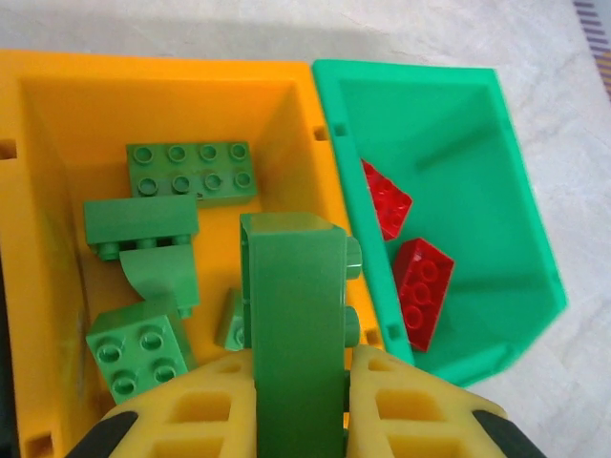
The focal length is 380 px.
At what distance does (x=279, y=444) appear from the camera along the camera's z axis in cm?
7.7

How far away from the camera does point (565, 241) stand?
0.332m

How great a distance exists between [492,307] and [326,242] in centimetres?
20.3

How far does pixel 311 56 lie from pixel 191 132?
126 millimetres

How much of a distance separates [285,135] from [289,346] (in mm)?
125

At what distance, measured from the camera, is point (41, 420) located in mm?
105

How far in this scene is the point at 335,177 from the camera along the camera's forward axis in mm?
160

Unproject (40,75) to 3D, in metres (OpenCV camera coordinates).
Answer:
(-0.087, -0.052, 0.125)

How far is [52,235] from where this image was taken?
0.131m

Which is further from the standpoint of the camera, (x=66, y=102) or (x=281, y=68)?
(x=281, y=68)

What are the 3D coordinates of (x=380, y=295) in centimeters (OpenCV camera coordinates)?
(3.3, 2.7, 15.5)

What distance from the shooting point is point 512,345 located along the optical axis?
222 millimetres

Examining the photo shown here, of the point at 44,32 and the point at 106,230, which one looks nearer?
the point at 106,230

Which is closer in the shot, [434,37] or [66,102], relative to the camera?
[66,102]

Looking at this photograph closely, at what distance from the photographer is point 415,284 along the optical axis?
0.230m

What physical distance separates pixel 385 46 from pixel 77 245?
259 millimetres

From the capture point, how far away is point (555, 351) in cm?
30.0
